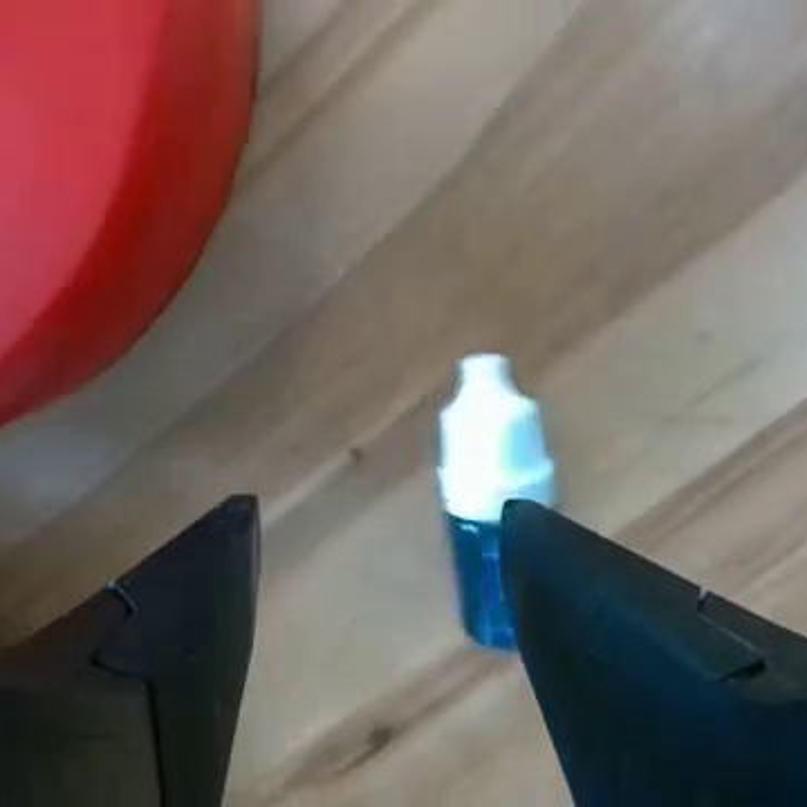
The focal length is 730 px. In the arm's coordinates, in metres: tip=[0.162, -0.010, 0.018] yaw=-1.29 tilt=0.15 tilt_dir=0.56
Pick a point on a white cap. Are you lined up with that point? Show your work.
White cap: at (485, 498)
Going straight down, the gripper lands at: (386, 485)
Error right in the picture ≈ 0.016 m
Error up in the picture ≈ -0.001 m
Picture right, in the arm's axes = (cos(yaw), sin(yaw)) = (cos(-1.29), sin(-1.29)) = (0.277, -0.961)
Picture up, in the arm's axes = (-sin(yaw), cos(yaw)) = (0.961, 0.277)
Move = error right × picture right + error up × picture up = 0.016 × (0.277, -0.961) + (-0.001) × (0.961, 0.277) = (0.003, -0.016) m
Target = tip + move = (0.162, -0.010) + (0.003, -0.016) = (0.165, -0.026) m
Length of the move = √(0.003² + (-0.016)²) = 0.016 m
Lined up (within 0.02 m)? 0.016 < 0.02, so yes
